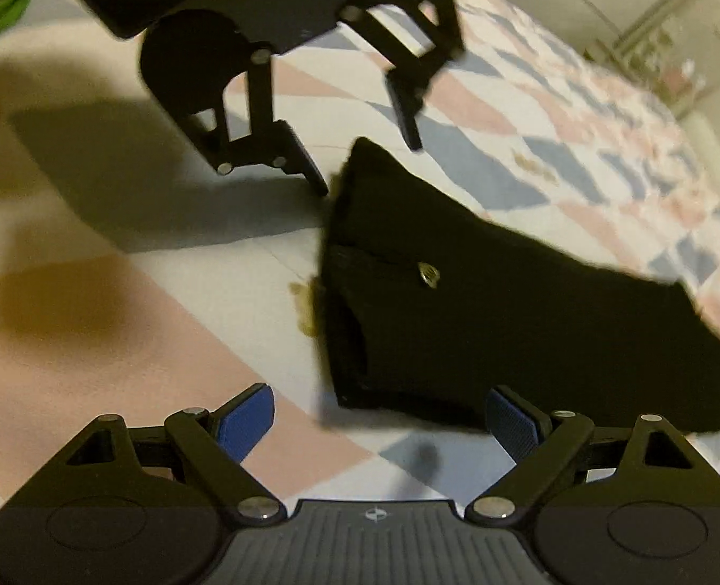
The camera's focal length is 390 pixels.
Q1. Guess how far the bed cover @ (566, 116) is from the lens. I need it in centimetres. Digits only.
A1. 59.5

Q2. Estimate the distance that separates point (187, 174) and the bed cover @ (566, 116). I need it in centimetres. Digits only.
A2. 66.2

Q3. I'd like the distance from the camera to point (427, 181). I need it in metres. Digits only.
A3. 0.284

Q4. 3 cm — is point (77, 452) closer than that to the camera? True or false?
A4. false

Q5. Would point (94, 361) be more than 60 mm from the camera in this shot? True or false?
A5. true

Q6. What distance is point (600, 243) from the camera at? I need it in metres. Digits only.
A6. 0.403

